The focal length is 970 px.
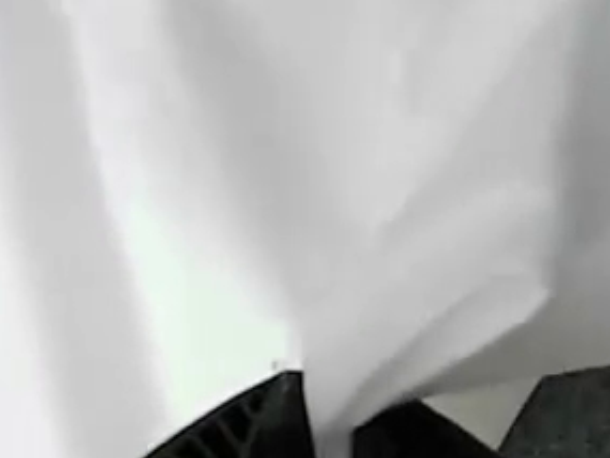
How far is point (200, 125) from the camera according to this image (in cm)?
15.7

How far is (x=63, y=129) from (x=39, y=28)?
1.7 cm

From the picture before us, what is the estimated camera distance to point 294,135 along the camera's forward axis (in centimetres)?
15.5

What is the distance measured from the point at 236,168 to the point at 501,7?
0.048m

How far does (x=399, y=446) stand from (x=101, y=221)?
0.243 ft

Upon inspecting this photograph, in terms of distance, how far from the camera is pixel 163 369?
16.7 centimetres

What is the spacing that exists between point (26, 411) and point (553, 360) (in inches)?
3.68

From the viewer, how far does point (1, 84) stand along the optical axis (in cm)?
16.7

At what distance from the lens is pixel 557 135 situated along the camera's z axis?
0.439 feet

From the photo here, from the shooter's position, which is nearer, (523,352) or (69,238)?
(523,352)

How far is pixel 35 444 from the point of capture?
175mm

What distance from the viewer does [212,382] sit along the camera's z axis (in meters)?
0.163

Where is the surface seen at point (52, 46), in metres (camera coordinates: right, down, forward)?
(-0.042, -0.030, 0.165)

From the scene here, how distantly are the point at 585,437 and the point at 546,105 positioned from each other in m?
0.064

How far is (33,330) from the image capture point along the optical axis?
172 mm

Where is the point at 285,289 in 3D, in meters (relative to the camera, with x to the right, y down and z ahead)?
(-0.003, 0.010, 0.155)

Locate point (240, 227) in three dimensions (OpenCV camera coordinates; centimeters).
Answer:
(-1.0, 0.0, 15.7)

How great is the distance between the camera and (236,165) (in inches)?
6.16

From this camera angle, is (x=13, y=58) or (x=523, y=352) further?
(x=13, y=58)
